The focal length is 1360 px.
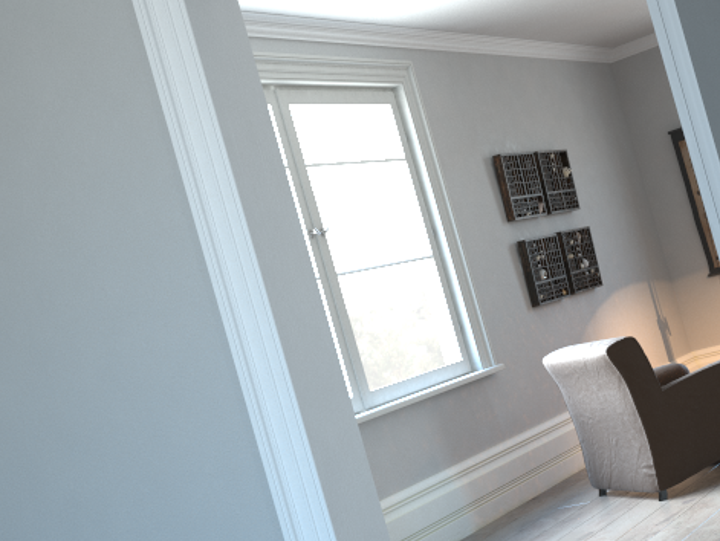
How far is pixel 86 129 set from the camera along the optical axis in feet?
11.9

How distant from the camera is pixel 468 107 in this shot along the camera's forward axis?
824 cm

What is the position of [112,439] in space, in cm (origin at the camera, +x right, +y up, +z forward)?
(-67, -46, 369)

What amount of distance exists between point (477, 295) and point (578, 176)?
6.77 ft

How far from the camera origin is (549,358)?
6.91 m

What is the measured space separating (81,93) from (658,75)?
23.9 feet

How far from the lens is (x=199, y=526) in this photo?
3.56 metres

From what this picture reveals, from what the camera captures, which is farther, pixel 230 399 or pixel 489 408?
pixel 489 408

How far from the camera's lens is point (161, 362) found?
140 inches

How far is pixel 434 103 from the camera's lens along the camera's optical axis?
25.9 ft

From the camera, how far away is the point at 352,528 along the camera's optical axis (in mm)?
3378

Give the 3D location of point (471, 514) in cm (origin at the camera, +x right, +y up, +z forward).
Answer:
(58, -127, 698)

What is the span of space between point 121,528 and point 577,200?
5.88 m

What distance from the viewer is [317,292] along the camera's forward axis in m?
3.52

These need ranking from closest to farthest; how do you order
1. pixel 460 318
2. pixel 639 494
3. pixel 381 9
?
pixel 639 494 < pixel 381 9 < pixel 460 318

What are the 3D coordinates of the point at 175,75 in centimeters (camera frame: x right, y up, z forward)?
(-46, 48, 341)

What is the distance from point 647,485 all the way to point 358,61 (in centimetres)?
268

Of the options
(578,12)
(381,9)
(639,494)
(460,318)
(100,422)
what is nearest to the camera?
(100,422)

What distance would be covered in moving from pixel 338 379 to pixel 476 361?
4102mm

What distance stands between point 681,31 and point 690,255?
8459 mm

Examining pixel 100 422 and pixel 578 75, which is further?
pixel 578 75

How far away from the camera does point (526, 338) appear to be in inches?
318

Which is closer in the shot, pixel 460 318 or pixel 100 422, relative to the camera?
pixel 100 422
